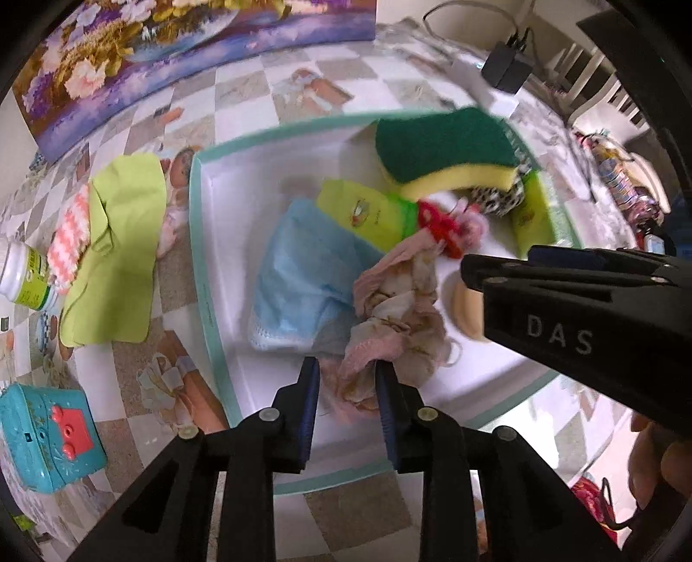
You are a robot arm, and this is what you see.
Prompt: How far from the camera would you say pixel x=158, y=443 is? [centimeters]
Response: Approximately 13.7 centimeters

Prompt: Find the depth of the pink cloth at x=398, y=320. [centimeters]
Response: Approximately 11.9 centimeters

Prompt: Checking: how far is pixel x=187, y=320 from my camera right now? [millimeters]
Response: Approximately 161 millimeters

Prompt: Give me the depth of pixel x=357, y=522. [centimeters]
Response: Approximately 13.4 centimeters

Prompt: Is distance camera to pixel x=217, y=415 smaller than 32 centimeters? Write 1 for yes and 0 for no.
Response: 1

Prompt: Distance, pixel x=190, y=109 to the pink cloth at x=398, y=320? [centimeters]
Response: Approximately 31.2 centimeters

